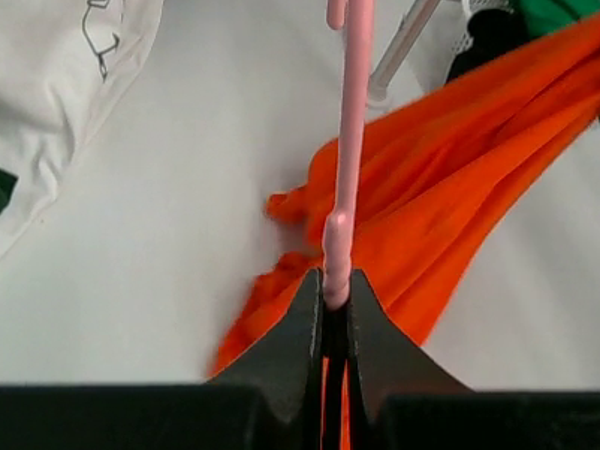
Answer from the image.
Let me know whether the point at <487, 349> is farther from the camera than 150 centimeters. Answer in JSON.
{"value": false}
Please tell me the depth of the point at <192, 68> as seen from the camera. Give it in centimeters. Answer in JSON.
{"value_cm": 70.0}
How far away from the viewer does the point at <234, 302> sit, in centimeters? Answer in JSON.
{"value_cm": 57.0}
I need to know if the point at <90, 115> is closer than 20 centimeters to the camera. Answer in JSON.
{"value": false}
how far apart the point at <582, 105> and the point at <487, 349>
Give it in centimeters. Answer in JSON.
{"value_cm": 31.7}
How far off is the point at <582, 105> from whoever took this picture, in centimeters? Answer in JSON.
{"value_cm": 41.6}
